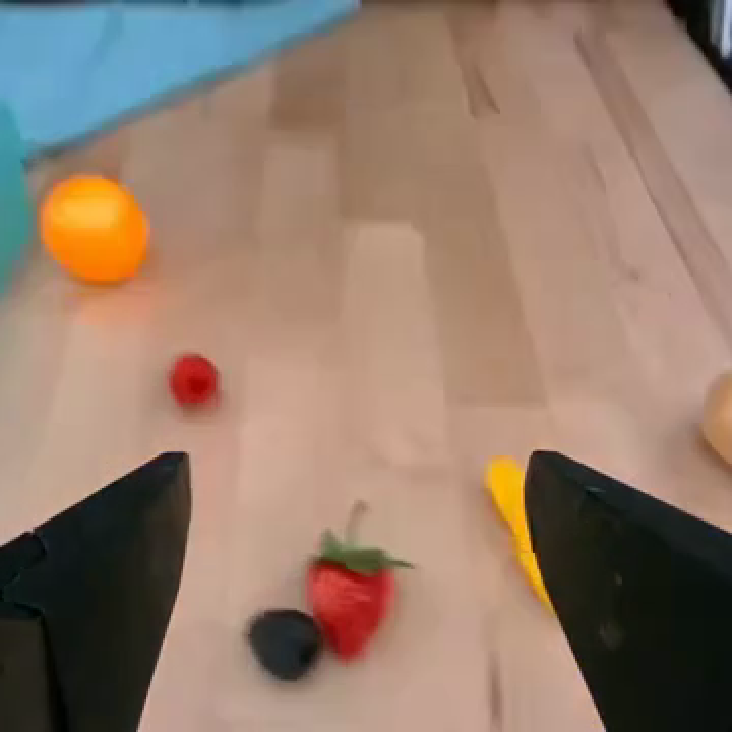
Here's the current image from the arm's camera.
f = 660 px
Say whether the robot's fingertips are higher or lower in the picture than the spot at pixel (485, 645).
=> higher
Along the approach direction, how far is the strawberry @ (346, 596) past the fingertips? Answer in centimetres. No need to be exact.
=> 9 cm
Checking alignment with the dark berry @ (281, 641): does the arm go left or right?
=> left
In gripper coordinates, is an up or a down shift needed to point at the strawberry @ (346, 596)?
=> down
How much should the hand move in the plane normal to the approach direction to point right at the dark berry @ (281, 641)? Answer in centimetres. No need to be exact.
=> left 1 cm / down 11 cm
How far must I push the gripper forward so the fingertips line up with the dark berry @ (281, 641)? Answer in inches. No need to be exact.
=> 4 in
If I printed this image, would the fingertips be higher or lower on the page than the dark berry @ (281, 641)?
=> higher
